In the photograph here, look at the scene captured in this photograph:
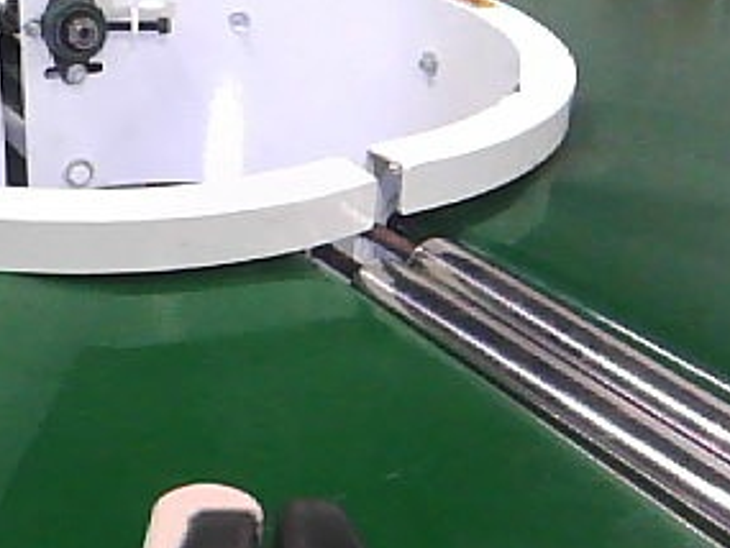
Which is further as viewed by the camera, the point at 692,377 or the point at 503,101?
the point at 503,101

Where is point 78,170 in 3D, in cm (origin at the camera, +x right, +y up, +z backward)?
(-27.8, 10.1, -121.7)

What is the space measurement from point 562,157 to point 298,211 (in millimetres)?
262

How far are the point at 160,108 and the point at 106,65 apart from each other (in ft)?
0.223

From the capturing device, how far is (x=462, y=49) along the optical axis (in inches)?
41.60

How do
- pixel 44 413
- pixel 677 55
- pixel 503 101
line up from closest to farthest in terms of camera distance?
pixel 44 413 < pixel 503 101 < pixel 677 55

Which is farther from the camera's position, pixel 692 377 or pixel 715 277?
pixel 715 277

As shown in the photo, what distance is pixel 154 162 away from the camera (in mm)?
1227

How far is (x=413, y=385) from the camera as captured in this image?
601mm

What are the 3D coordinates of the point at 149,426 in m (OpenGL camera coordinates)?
(-0.094, -0.067, -0.552)

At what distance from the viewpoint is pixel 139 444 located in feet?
1.770

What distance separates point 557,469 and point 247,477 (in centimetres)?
13.2

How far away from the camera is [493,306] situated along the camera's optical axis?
26.69 inches

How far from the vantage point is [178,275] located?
2.216ft

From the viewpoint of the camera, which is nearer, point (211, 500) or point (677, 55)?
point (211, 500)

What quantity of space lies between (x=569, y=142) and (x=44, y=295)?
0.426 metres

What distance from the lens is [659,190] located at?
0.842 metres

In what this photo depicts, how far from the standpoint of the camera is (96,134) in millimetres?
1207

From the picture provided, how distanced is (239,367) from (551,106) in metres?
0.343

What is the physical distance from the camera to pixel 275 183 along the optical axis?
2.305 ft

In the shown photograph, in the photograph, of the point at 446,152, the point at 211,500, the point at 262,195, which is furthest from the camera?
the point at 446,152

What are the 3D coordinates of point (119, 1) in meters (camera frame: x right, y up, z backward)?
(-0.225, 0.251, -1.155)

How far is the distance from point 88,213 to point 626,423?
11.30 inches
